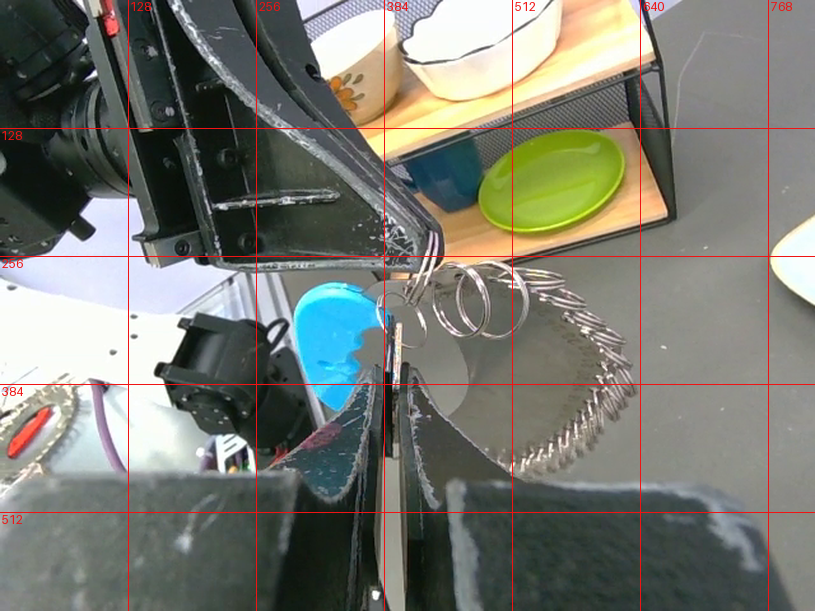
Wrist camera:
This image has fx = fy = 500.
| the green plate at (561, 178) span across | 15 centimeters |
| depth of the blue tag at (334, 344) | 18 centimeters |
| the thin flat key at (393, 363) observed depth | 14 centimeters |
